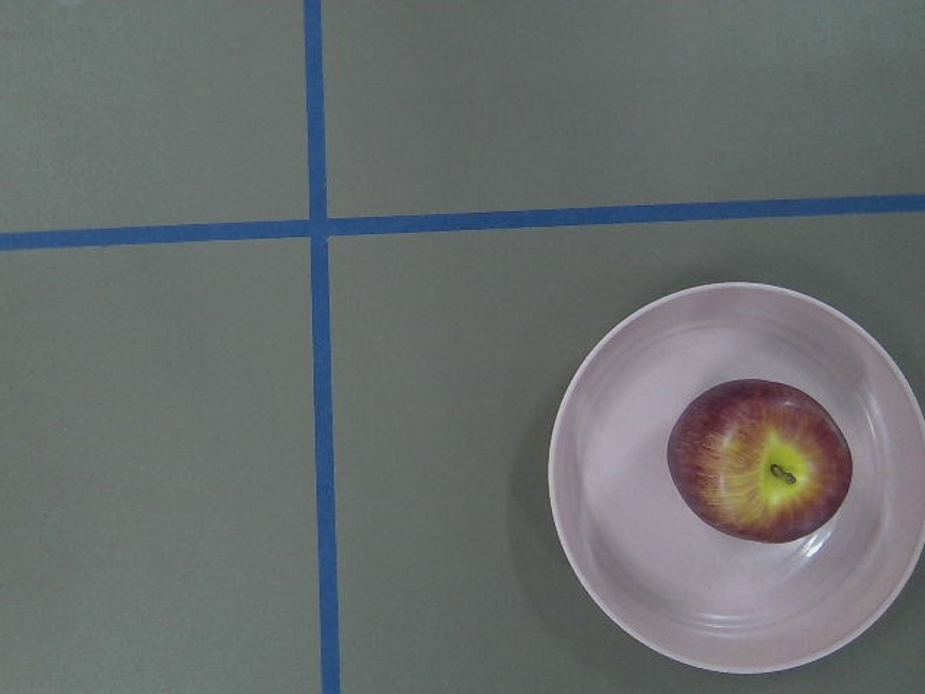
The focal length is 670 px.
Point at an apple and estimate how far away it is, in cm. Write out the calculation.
Location: (759, 456)
Endpoints: (716, 527), (805, 393)
Apparent size = √((805 − 716)² + (527 − 393)²) = 161 px
Actual size ≈ 7.4 cm
Distance = focal length × actual size / apparent size = 670 × 7.4 / 161 = 30.8 cm
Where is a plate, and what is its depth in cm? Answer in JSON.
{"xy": [720, 603], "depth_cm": 36.4}
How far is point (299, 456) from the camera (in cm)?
37.8
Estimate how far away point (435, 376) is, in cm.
38.0
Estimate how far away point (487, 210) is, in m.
0.39
